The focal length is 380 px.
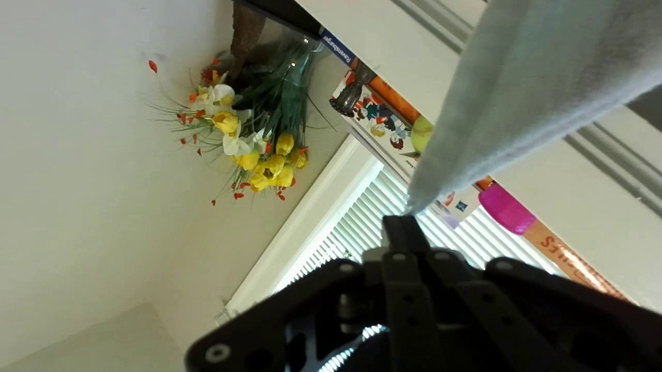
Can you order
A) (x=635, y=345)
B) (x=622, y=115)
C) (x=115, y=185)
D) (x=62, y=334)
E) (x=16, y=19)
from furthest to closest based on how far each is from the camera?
(x=62, y=334), (x=115, y=185), (x=16, y=19), (x=622, y=115), (x=635, y=345)

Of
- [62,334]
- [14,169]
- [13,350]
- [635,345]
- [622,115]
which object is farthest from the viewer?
[62,334]

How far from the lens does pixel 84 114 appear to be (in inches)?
29.68

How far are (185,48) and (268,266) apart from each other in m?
0.63

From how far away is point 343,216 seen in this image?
3.235ft

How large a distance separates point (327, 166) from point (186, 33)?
0.42m

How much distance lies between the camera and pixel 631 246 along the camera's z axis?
12.06 inches

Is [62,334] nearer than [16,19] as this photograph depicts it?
No

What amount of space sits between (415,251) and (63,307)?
4.464ft

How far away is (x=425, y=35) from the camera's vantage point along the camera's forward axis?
357 mm

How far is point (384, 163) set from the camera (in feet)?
1.85

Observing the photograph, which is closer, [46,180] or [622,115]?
[622,115]

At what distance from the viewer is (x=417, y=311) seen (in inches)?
3.62

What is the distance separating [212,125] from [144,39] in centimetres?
25.4

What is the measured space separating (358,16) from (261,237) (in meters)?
0.84

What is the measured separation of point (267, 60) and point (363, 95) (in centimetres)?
46.1

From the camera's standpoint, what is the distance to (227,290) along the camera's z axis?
127.7 cm

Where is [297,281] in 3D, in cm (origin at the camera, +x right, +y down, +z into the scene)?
(-1.1, 2.8, 11.2)

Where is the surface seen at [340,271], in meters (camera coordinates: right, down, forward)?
(0.002, 0.025, 0.116)

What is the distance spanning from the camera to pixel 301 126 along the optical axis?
97.0cm

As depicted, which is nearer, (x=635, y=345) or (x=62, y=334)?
(x=635, y=345)

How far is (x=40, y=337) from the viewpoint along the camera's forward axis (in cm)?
116.7

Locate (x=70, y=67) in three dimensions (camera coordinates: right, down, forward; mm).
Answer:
(-470, -217, 678)
